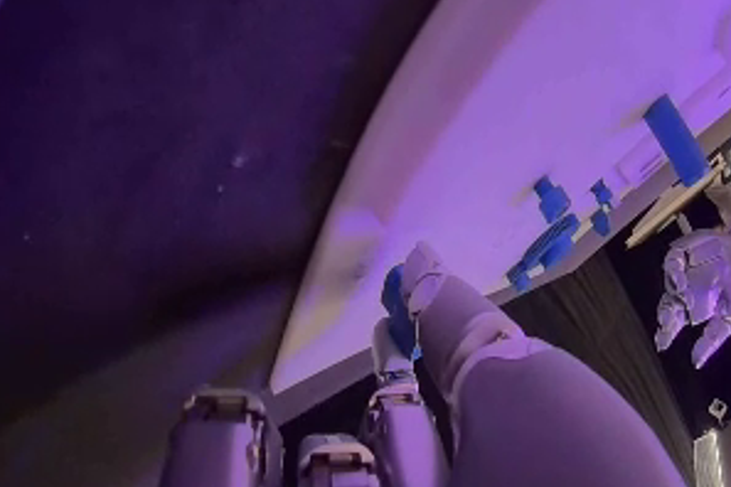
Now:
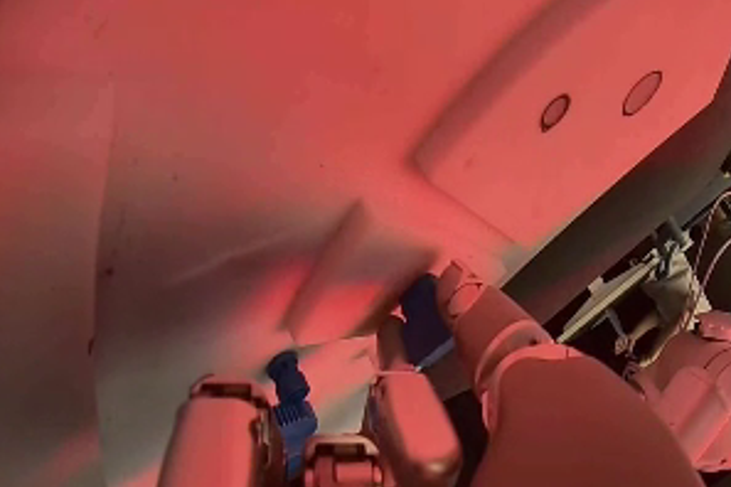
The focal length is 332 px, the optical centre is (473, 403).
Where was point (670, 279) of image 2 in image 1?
out of view
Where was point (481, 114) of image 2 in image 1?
[701, 100]
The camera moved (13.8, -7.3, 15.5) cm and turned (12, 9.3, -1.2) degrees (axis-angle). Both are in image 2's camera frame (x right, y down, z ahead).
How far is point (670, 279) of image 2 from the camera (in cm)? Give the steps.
In image 1: out of view, so can't triangulate
Estimated depth ≈ 130.4 cm
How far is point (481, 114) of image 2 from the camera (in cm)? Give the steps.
In image 1: (701, 100)
Lens distortion: too large to triangulate
Estimated depth ≈ 7.5 cm
